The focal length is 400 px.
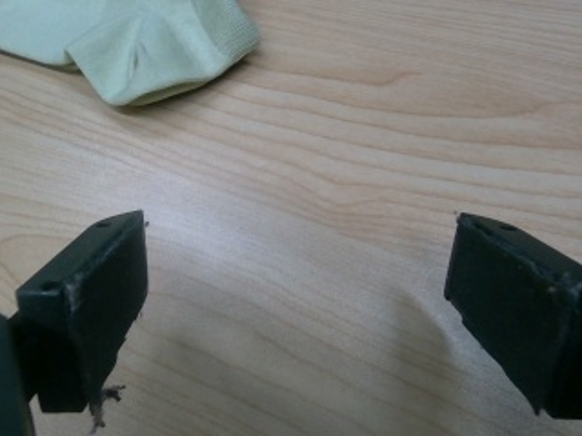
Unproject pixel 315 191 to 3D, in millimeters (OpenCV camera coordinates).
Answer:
(8, -9, 134)

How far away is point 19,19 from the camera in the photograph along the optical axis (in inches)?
7.54

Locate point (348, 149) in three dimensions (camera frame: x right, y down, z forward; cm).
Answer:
(2.0, -2.5, 14.5)

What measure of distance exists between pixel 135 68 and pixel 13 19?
101mm

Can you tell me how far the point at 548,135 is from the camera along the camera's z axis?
0.150 metres

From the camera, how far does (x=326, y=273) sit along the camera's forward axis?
0.387 feet

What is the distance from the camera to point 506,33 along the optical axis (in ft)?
0.603

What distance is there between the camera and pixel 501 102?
0.521 feet

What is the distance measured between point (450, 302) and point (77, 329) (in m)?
0.095

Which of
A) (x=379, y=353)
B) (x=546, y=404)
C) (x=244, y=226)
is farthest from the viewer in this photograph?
(x=244, y=226)

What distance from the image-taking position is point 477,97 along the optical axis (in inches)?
6.32

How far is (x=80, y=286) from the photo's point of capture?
6.3 cm

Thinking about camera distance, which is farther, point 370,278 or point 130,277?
point 370,278

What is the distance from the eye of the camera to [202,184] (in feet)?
0.444

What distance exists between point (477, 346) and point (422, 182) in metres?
0.054

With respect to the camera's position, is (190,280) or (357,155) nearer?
(190,280)
